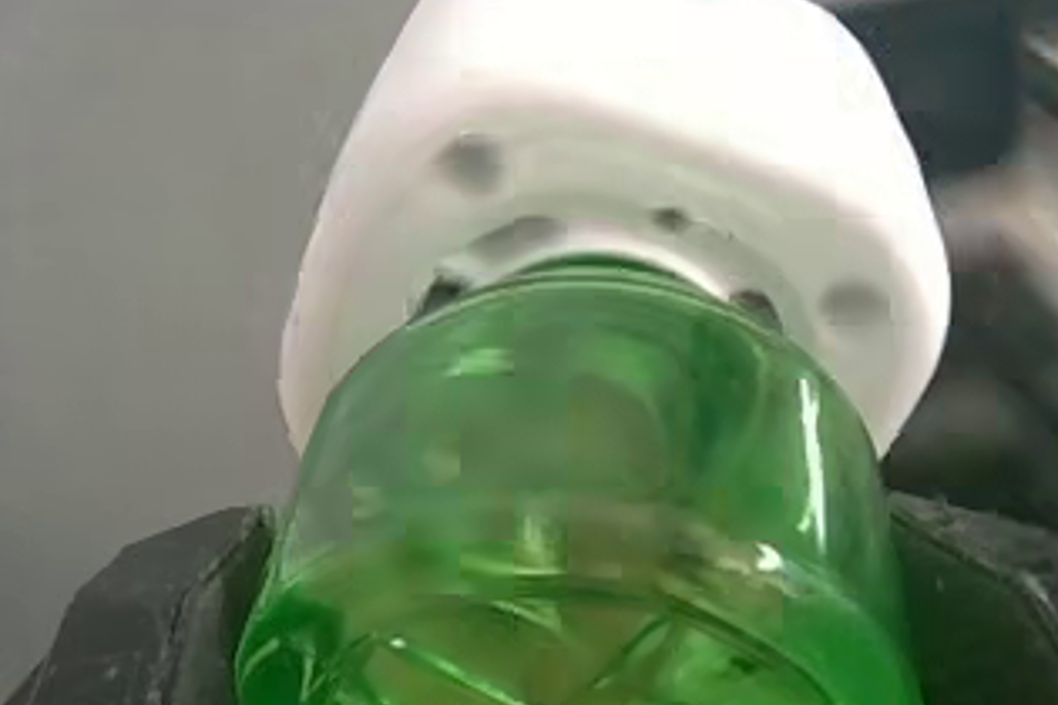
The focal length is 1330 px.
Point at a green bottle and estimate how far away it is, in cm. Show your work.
Pixel: (576, 683)
Opposite edges: (240, 672), (891, 559)
Size in pixels = sqrt((891 - 240)^2 + (672 - 559)^2) = 661 px
Physical size ≈ 4.1 cm
Distance = focal length * physical size / size in pixels = 1330 * 4.1 / 661 = 8.2 cm
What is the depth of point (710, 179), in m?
0.103
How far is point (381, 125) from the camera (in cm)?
11.3
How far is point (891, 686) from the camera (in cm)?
7.7
